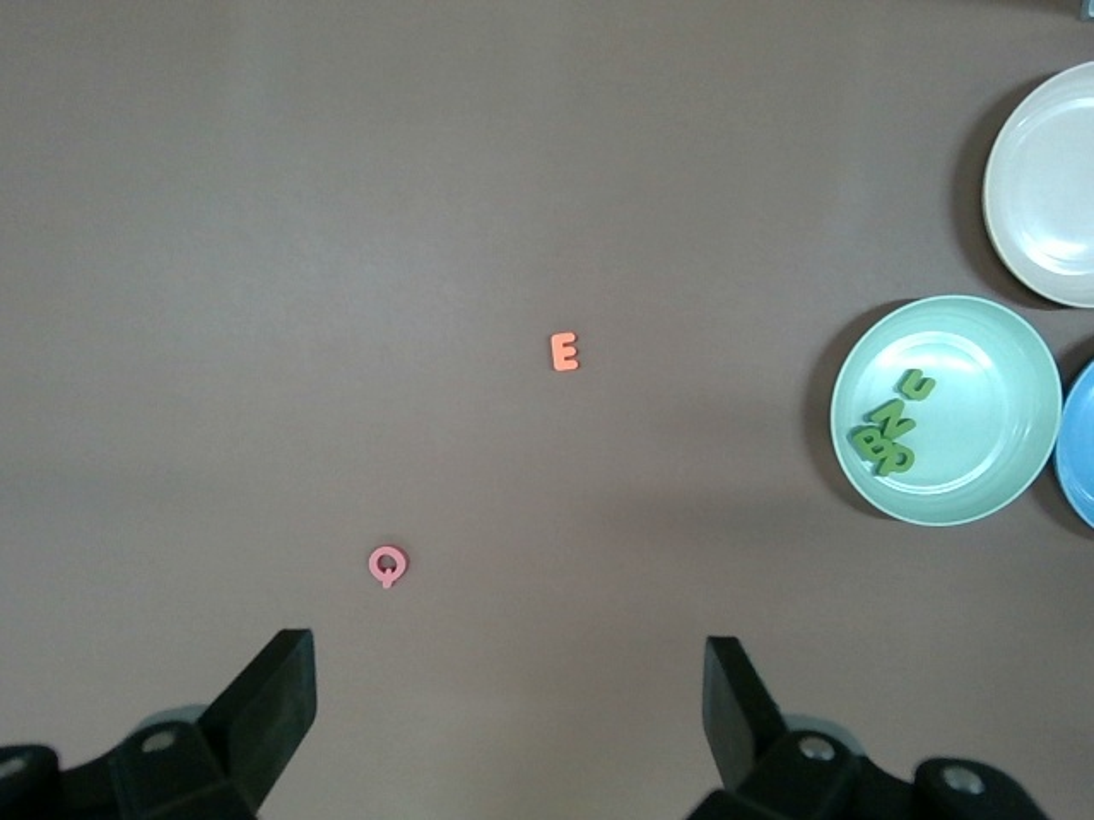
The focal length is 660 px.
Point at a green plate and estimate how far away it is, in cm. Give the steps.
Location: (975, 445)
Edge pixels: (831, 410), (1060, 410)
Size in pixels = 1060 - 831 = 229 px
Actual size ≈ 19.4 cm
Depth = focal length * actual size / size in pixels = 660 * 19.4 / 229 = 55.9 cm
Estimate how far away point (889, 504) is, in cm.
57.3
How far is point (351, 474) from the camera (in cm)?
59.1
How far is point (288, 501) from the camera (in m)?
0.594
